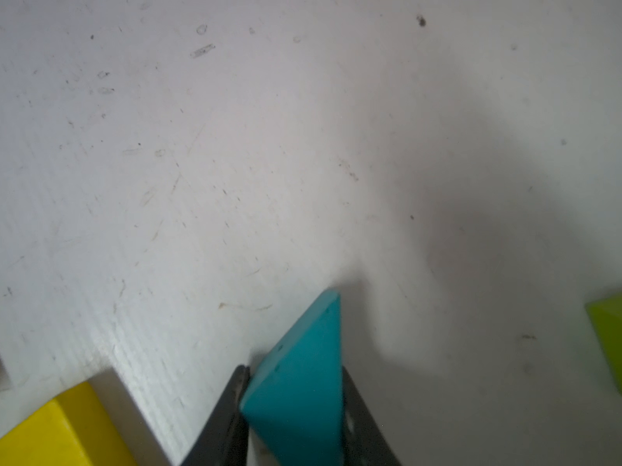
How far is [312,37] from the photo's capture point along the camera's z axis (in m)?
0.127

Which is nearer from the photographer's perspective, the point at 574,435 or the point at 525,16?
the point at 574,435

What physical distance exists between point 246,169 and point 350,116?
0.175 ft

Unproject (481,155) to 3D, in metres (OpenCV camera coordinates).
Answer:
(0.078, -0.034, 0.128)

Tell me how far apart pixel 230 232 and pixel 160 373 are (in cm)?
5.5

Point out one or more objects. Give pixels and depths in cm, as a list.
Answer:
- teal triangle (304,407): 7.4 cm
- white table (203,161): 10.8 cm
- yellow block (52,432): 7.4 cm

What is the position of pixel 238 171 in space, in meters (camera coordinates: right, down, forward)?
(-0.031, -0.025, 0.109)

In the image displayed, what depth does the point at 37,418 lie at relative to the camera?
0.073 meters

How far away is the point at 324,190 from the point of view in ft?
0.372

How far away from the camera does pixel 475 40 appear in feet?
0.461

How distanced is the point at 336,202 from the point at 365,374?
0.064m

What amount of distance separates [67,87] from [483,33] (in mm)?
201

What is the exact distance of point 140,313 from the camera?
0.094 metres

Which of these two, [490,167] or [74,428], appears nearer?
[74,428]

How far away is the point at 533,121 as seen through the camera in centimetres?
13.7

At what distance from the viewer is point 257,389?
0.074 m

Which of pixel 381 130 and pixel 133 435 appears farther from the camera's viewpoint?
pixel 381 130

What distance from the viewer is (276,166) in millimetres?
112
